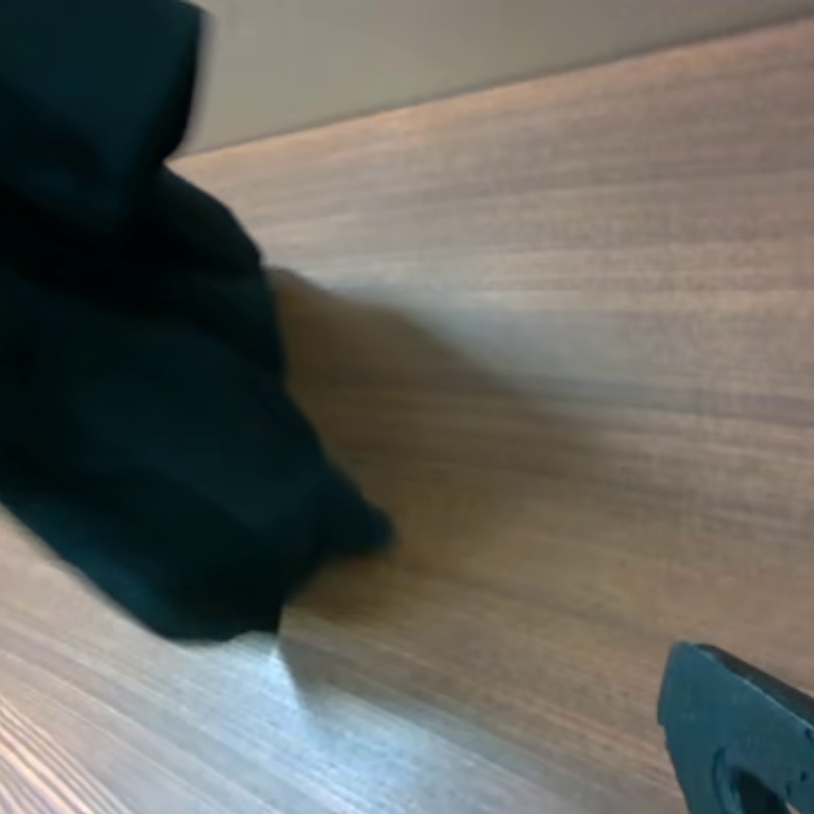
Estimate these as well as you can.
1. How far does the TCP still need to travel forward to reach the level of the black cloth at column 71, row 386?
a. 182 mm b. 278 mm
a
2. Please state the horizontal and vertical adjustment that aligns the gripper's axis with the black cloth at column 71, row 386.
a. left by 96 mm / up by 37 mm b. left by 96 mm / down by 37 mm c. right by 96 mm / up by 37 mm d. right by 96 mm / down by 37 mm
b
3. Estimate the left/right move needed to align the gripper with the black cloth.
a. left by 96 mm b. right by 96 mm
a
